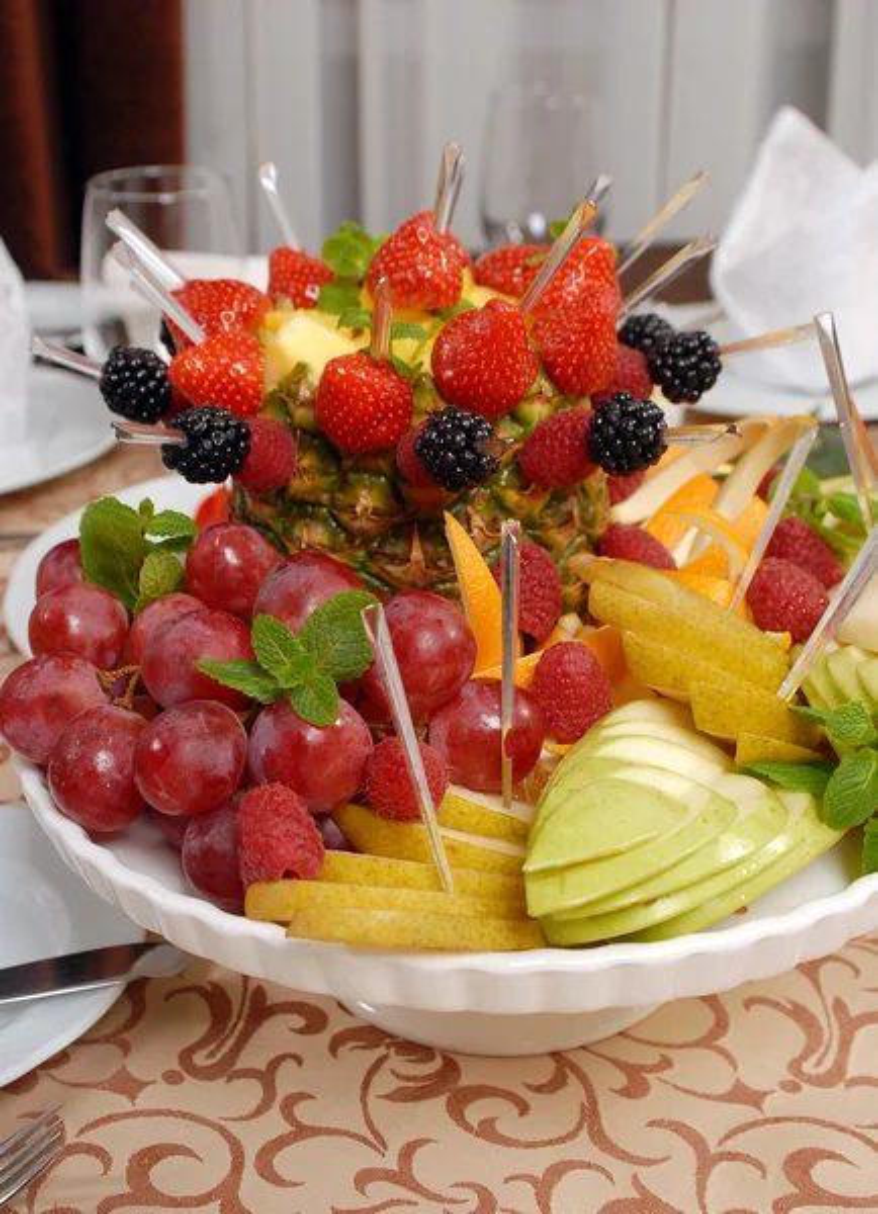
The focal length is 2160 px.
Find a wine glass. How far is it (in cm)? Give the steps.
Location: (170, 225)
Edges: (83, 344), (207, 168)
Size in the image = √((207 − 83)² + (344 − 168)²) = 215 px
Physical size ≈ 9.4 cm
Depth = focal length × physical size / size in the image = 2160 × 9.4 / 215 = 94.4 cm
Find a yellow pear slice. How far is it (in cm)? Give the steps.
Location: (367, 899)
Edges: (247, 897), (520, 905)
Size in the image = √((520 − 247)² + (905 − 897)²) = 273 px
Physical size ≈ 6.7 cm
Depth = focal length × physical size / size in the image = 2160 × 6.7 / 273 = 53.0 cm
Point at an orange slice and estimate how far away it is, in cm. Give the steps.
Location: (476, 593)
Edges: (450, 514), (496, 664)
Size in the image = √((496 − 450)² + (664 − 514)²) = 157 px
Physical size ≈ 4.5 cm
Depth = focal length × physical size / size in the image = 2160 × 4.5 / 157 = 61.9 cm
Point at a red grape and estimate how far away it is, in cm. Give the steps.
Location: (423, 654)
Edges: (415, 721), (437, 595)
Size in the image = √((437 − 415)² + (721 − 595)²) = 128 px
Physical size ≈ 3.4 cm
Depth = focal length × physical size / size in the image = 2160 × 3.4 / 128 = 57.4 cm
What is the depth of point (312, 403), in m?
0.644
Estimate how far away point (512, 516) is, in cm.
66.5
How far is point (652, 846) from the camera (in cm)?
53.0
